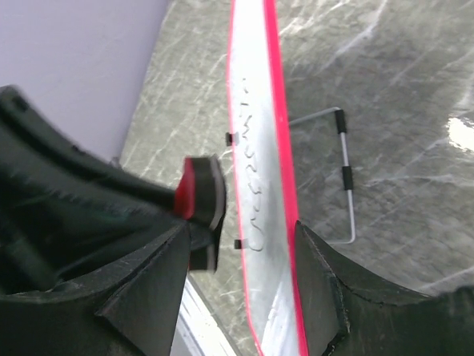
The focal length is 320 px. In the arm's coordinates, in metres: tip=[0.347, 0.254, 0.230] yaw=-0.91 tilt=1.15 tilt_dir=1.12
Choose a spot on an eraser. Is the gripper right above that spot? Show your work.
Eraser: at (200, 196)
Going straight down, the gripper lands at: (407, 222)
Gap right in the image ≈ -0.016 m
Gap up in the image ≈ 0.016 m
Image right, in the arm's axes = (cos(yaw), sin(yaw)) = (cos(-0.91), sin(-0.91)) = (0.614, -0.790)
Image up, in the arm's axes = (-sin(yaw), cos(yaw)) = (0.790, 0.614)
Move = gap right × image right + gap up × image up = -0.016 × (0.614, -0.790) + 0.016 × (0.790, 0.614) = (0.003, 0.022) m
Target = tip + move = (0.347, 0.254) + (0.003, 0.022) = (0.350, 0.276) m
Length of the move = √(0.003² + 0.022²) = 0.022 m
Lined up (within 0.02 m)? 0.022 ≥ 0.02, so no
